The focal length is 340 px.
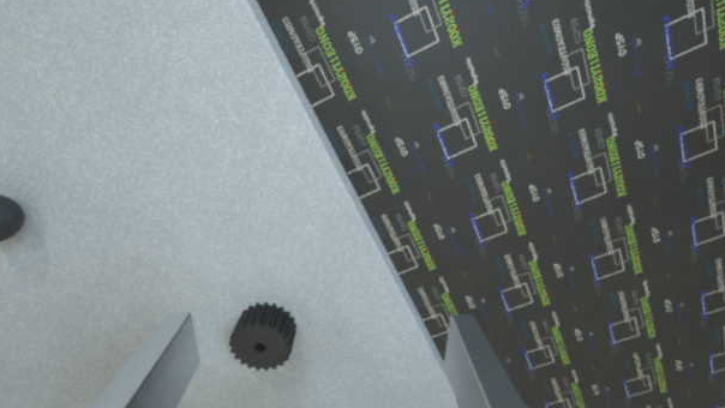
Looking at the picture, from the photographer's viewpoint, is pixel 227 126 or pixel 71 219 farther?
pixel 71 219

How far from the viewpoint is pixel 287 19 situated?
0.930m

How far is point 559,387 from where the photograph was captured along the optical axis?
4.829 feet

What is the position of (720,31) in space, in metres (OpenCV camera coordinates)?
(0.981, -0.473, 0.954)

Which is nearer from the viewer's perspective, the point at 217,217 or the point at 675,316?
the point at 217,217

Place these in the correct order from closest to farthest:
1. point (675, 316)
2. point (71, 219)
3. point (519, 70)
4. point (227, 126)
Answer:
1. point (227, 126)
2. point (71, 219)
3. point (519, 70)
4. point (675, 316)

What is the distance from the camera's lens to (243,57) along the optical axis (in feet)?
0.637

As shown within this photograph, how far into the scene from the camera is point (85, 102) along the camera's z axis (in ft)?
0.666

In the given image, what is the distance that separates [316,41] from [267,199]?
2.817 feet

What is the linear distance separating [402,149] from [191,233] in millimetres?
892

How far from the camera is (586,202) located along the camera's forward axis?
3.758 ft

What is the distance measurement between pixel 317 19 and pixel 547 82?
2.249ft

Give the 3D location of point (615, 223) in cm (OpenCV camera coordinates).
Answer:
(85.6, 6.7, 117.7)

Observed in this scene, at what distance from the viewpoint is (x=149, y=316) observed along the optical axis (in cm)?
26.6

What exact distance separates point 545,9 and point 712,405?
5.983 feet

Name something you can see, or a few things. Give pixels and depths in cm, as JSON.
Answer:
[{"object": "gear", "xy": [263, 336], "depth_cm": 24.4}]

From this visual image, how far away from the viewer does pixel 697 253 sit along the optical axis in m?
1.223

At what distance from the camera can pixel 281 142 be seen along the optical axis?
0.213 meters
